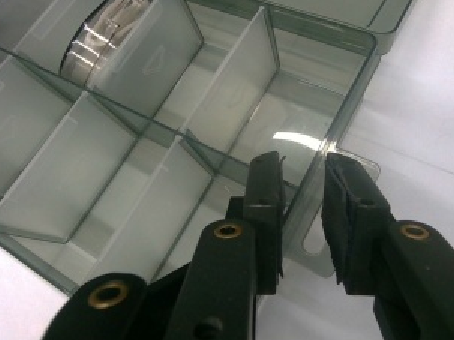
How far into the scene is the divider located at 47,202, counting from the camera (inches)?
5.3 inches
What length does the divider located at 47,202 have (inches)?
2.4 inches
